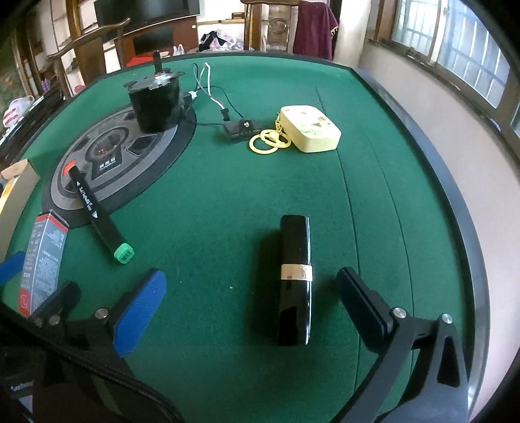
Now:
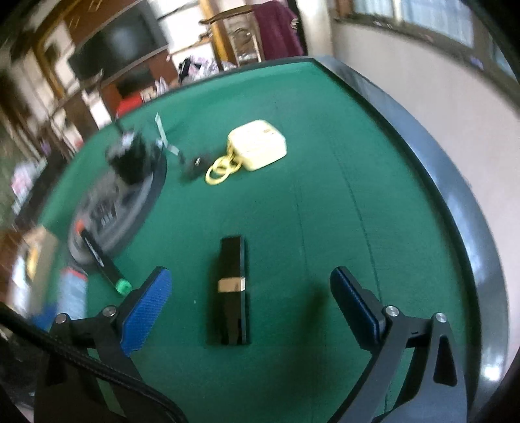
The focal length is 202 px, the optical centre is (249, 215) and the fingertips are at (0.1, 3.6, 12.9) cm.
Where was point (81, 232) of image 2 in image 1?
[71, 173]
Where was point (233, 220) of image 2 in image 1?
[284, 198]
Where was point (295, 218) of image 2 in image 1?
[348, 214]
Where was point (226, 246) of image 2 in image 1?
[288, 226]
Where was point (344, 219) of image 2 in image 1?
[389, 226]
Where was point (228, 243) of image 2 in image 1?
[291, 222]
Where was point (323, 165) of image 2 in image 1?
[369, 170]
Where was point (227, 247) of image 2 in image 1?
[289, 227]
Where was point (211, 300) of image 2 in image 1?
[256, 287]
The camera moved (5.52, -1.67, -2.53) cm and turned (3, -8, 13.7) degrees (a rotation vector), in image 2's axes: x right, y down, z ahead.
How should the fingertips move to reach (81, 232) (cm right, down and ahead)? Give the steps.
In image 1: (71, 173)
Lens distortion: too large to triangulate
Estimated depth: about 19.4 cm
Right of the camera: about -22.0 cm
Down from the camera: about 2.3 cm
From the fingertips = (right, down, depth) - fingertips = (-22.0, 2.3, 19.4) - (0.1, 3.6, 12.9) = (-22.1, -1.3, 6.5) cm
Between the fingers? no
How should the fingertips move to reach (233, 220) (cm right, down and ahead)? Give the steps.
In image 1: (284, 198)
Lens distortion: small
Corrected for the turn = (284, 198) rotated by (-3, 8, -13.7) degrees = (310, 197)
Parallax in x = 310 - 233 = 77 px
Pixels from centre = 310 - 249 = 61 px
Depth = (focal length * move right - pixels from centre * move ahead) / parallax = (202 * 5.52 - 61 * (-2.53)) / 77 = (1115.04 - (-154.33)) / 77 = 1269.37 / 77 = 16.5 cm
Right of the camera = (x - centre x) * depth / focal length = (233 - 249) * 16.5 / 202 = -1.3 cm
Down from the camera = (y - centre y) * depth / focal length = (220 - 215) * 16.5 / 202 = 0.4 cm
From the fingertips = (right, down, depth) - fingertips = (-1.3, 0.4, 16.5) - (0.1, 3.6, 12.9) = (-1.4, -3.2, 3.6) cm
Between the fingers? no
